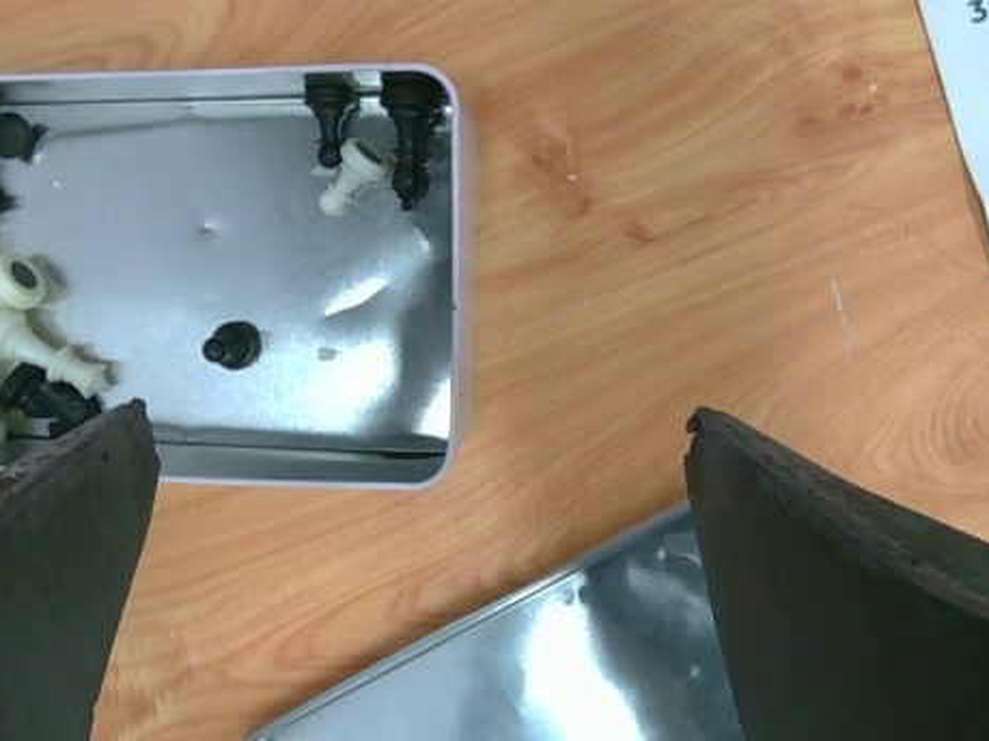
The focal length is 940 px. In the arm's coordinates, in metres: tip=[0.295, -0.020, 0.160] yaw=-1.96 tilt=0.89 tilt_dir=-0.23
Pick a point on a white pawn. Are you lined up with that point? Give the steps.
White pawn: pixel (363, 169)
Spot straight below the gripper: (506, 368)
Gap right in the image ≈ -0.043 m
Gap up in the image ≈ 0.061 m
Image right, in the arm's axes = (cos(yaw), sin(yaw)) = (cos(-1.96), sin(-1.96)) = (-0.379, -0.925)
Image up, in the arm's axes = (-sin(yaw), cos(yaw)) = (0.925, -0.379)
Move = gap right * image right + gap up * image up = -0.043 * (-0.379, -0.925) + 0.061 * (0.925, -0.379) = (0.073, 0.017) m
Goal = tip + move = (0.295, -0.020) + (0.073, 0.017) = (0.368, -0.003) m
Length of the move = sqrt(0.073^2 + 0.017^2) = 0.075 m
Lined up (within 0.02 m)? 0.075 >= 0.02, so no
